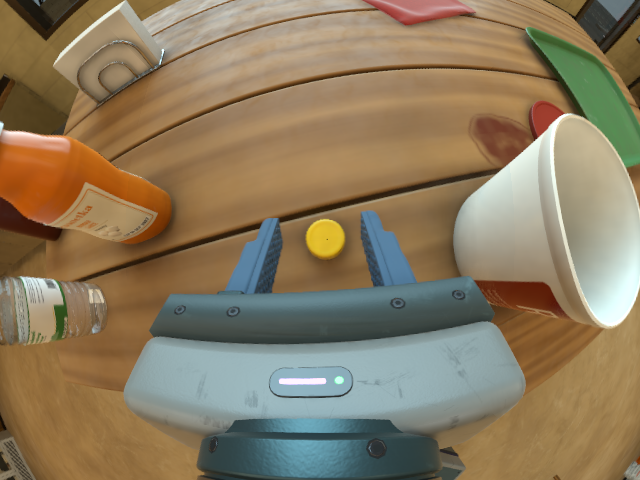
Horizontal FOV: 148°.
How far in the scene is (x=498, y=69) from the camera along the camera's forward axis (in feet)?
0.76

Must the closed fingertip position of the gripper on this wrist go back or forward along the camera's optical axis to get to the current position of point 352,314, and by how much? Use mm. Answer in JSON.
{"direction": "back", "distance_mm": 96}

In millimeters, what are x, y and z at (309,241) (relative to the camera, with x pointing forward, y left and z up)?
(192, 8, -1)

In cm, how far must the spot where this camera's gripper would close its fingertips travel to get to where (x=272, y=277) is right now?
5.0

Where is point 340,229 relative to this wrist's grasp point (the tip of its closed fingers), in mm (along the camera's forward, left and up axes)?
(28, -15, 0)

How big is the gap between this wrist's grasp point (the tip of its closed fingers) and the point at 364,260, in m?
0.06

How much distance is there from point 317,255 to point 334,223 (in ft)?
0.09

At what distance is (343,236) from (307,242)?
0.03 metres

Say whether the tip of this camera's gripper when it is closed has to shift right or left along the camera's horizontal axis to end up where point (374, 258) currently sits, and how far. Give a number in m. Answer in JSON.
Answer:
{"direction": "right", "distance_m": 0.025}

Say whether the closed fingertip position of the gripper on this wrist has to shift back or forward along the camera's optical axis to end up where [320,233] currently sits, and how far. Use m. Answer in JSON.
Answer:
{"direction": "forward", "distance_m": 0.029}

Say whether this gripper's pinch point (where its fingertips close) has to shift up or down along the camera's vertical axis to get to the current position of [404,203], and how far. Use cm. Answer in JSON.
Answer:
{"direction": "up", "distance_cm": 2.3}

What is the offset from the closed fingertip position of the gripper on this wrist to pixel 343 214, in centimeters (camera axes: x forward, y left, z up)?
(4.3, -1.9, 1.3)

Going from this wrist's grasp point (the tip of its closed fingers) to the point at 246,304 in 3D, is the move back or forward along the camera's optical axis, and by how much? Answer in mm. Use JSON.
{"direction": "back", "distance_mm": 89}

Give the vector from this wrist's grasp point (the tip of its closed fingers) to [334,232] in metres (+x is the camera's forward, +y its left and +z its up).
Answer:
(0.028, -0.011, -0.002)

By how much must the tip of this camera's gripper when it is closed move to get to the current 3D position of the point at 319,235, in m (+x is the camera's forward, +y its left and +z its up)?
(0.028, 0.001, -0.005)

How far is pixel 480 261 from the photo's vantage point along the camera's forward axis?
151mm

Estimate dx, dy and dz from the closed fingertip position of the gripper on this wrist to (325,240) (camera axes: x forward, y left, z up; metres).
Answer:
(0.028, -0.004, -0.009)

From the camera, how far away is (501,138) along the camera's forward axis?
0.21m

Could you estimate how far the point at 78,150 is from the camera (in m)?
0.10

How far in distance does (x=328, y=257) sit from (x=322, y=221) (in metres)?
0.03
